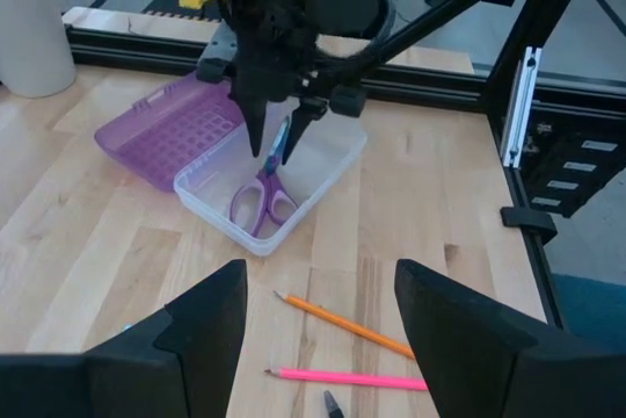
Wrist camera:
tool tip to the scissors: 316 mm
